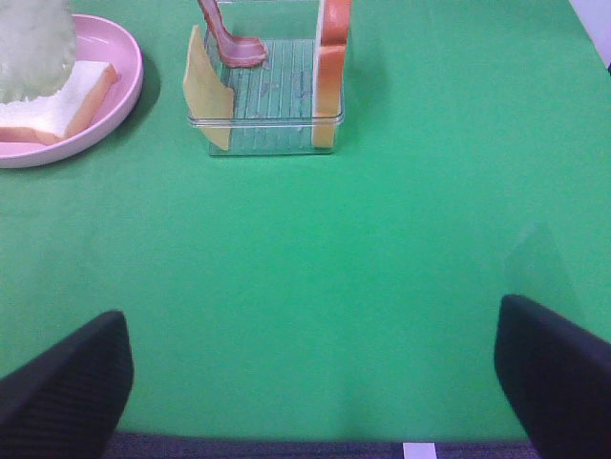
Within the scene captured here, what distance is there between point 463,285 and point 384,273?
0.06 meters

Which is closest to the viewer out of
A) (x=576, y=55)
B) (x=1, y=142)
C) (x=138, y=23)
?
(x=1, y=142)

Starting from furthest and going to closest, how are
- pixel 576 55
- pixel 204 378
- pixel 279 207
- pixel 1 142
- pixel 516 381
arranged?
pixel 576 55
pixel 1 142
pixel 279 207
pixel 204 378
pixel 516 381

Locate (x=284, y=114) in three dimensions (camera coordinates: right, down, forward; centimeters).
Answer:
(-2.1, -9.5, 46.1)

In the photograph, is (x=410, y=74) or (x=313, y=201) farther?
(x=410, y=74)

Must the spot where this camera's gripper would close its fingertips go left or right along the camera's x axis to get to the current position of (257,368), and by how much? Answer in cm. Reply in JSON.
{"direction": "left", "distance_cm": 3.2}

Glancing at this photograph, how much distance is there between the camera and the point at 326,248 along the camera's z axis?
37.1cm

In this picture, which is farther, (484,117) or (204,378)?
(484,117)

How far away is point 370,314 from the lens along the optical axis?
1.113 ft

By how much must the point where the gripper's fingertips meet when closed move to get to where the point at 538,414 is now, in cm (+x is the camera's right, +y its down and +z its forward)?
(4.9, 1.2, -1.8)

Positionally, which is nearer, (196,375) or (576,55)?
(196,375)

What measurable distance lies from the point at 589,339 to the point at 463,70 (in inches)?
17.02

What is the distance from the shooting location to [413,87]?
468mm

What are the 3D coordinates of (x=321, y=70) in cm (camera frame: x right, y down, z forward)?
(1.2, -10.6, 35.7)

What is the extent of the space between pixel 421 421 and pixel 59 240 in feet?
0.98

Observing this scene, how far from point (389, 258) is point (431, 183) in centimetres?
8.3

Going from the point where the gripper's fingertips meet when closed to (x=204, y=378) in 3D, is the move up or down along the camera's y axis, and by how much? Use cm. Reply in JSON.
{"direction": "down", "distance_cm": 7.8}

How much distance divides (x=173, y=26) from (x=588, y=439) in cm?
54.9

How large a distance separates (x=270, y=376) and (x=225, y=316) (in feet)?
0.18

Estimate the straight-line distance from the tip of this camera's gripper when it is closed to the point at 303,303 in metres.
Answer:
0.23

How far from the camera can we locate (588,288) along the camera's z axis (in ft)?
1.13

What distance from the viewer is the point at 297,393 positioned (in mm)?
311

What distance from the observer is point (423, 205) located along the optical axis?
390 mm

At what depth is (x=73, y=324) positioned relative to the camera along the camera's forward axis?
343mm

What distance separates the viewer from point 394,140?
431 mm

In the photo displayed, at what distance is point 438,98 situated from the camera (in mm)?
458

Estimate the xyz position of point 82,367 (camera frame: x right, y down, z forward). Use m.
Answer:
(-0.045, 0.031, 0.096)
